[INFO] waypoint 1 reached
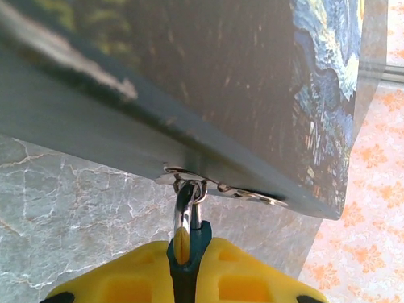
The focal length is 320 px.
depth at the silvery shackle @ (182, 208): 8 cm
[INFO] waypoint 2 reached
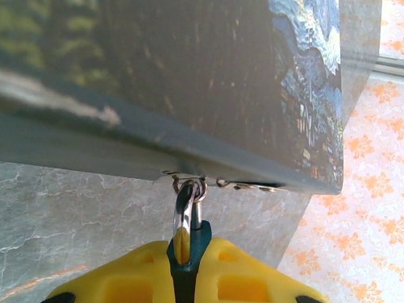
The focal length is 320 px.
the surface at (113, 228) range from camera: 21 cm
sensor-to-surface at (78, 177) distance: 17 cm
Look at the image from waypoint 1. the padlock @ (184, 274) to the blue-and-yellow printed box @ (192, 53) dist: 5 cm
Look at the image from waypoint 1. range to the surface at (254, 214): 35 cm
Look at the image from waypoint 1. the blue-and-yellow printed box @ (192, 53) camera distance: 5 cm
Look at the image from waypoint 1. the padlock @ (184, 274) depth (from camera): 8 cm
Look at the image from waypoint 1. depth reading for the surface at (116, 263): 8 cm
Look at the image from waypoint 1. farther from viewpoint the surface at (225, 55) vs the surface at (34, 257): The surface at (34, 257)
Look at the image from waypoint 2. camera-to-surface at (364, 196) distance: 71 cm
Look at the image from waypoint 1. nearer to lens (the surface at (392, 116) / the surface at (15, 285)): The surface at (15, 285)
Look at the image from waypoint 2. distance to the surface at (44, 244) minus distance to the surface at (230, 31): 10 cm
